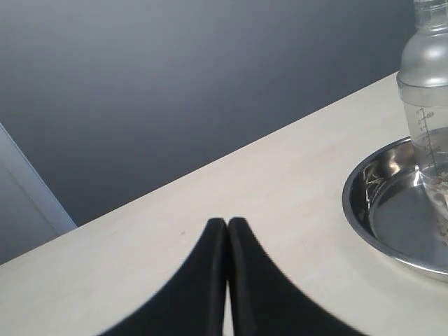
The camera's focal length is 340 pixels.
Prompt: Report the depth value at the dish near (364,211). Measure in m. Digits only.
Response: 0.409

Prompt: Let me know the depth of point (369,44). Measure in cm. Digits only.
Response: 98.5

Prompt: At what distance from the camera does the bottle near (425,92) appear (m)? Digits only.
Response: 0.288

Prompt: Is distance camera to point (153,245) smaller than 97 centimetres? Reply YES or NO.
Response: YES.

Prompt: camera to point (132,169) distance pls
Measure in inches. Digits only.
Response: 39.5

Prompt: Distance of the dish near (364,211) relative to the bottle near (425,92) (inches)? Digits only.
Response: 6.7

